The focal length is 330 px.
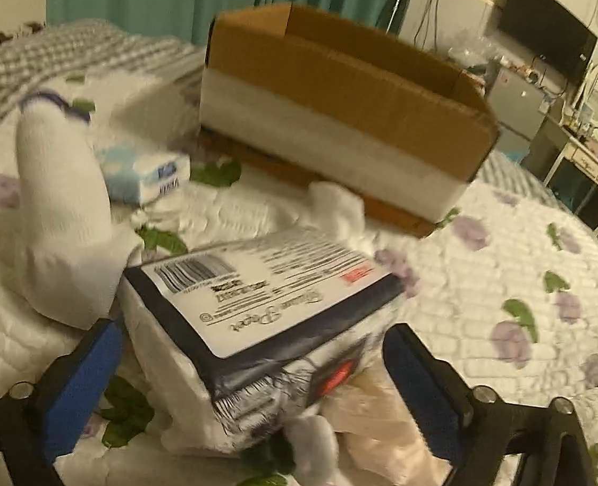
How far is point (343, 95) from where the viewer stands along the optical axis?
0.185 m

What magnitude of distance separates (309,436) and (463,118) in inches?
7.41

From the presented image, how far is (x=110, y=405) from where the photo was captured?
117mm

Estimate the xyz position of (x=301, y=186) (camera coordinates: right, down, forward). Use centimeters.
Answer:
(0.2, -4.3, 25.2)

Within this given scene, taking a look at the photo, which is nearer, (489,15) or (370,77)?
(370,77)

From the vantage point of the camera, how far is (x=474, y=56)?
1277 millimetres

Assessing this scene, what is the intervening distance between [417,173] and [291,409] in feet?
0.555

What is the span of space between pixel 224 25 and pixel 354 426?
0.237 meters

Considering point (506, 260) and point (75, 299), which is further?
point (506, 260)

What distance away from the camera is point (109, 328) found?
8.9 cm

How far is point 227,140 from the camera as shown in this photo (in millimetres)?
238

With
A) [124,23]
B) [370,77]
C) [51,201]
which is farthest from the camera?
[124,23]

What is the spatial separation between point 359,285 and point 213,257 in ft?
0.195

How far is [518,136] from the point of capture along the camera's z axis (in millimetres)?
1403

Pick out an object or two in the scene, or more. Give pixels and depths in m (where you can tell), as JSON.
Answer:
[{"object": "white cloth", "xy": [334, 203]}, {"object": "beige cloth", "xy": [382, 442], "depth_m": 0.127}, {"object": "dark-edged label", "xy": [265, 325], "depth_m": 0.102}]

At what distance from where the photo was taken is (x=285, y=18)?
291mm

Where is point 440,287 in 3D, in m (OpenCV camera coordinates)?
(0.105, 0.033, 0.224)

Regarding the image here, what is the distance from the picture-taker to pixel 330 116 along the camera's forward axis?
0.197 m
